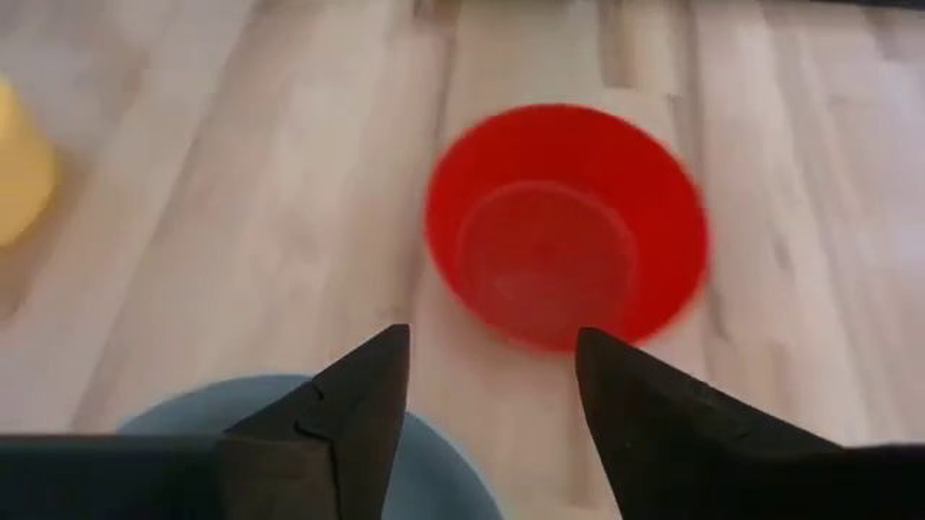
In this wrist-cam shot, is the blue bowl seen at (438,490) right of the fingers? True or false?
false
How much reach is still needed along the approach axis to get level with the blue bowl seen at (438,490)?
The blue bowl seen at (438,490) is 1.6 centimeters ahead.
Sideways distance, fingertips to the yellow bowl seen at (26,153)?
I'd say 21.6 centimeters left.
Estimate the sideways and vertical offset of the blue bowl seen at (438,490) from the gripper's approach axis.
Aligning the claw with the blue bowl seen at (438,490) in the gripper's frame takes 1.7 centimeters left and 6.2 centimeters down.
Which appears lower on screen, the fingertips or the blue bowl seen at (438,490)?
The blue bowl seen at (438,490) is lower in the picture.
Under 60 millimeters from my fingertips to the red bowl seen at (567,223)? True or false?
false
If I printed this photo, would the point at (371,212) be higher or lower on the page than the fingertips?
In the photo, the point at (371,212) appears higher than the fingertips.
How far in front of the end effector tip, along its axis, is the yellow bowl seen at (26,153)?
That'd be 12.8 centimeters.
